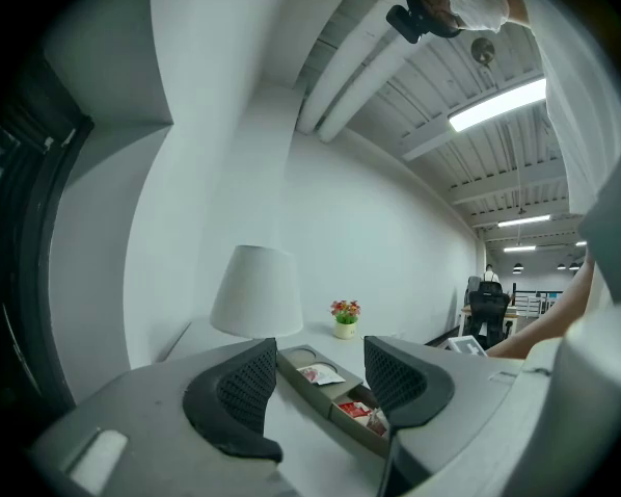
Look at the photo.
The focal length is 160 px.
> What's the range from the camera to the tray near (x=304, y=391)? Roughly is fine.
The depth is 30 centimeters.
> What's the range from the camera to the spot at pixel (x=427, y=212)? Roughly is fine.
The depth is 208 centimeters.
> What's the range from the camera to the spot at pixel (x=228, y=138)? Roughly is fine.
The depth is 81 centimeters.
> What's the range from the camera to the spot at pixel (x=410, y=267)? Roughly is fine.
The depth is 177 centimeters.
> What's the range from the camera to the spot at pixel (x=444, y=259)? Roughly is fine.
The depth is 224 centimeters.
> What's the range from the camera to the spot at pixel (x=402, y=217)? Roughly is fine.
The depth is 178 centimeters.
